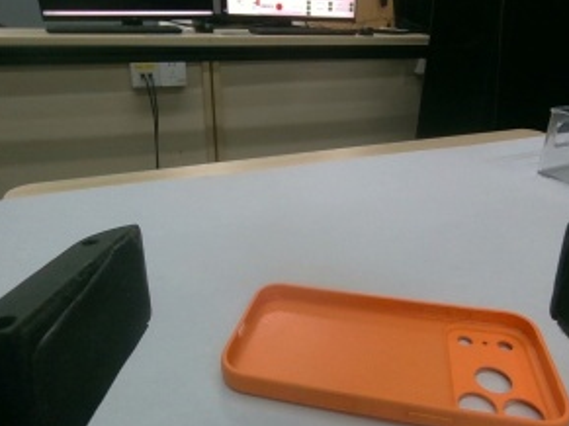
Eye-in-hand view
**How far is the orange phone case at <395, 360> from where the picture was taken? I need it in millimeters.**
Close to 213 millimeters.

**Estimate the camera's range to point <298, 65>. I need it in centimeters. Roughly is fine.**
159 centimeters.

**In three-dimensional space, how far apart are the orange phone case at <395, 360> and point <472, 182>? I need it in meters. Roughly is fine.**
Close to 0.29 meters.

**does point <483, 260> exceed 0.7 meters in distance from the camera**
no

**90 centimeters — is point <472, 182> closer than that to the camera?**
yes

